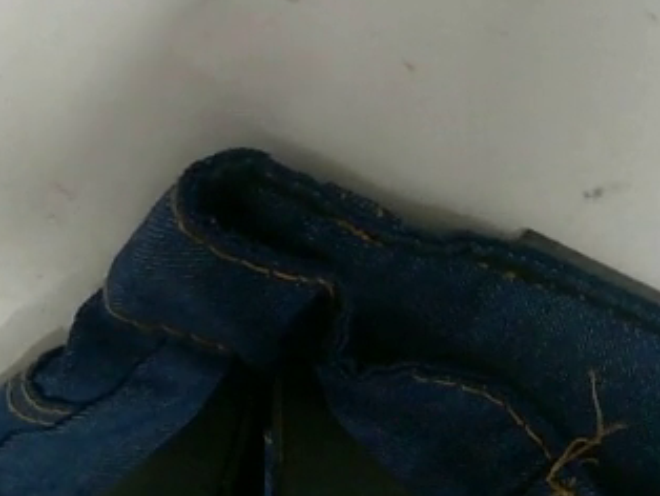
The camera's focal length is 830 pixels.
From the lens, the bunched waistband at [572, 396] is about five inches away.
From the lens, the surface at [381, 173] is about five inches away.
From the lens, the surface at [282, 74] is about four inches away.
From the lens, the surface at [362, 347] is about five inches away.
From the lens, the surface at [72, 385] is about six inches away.
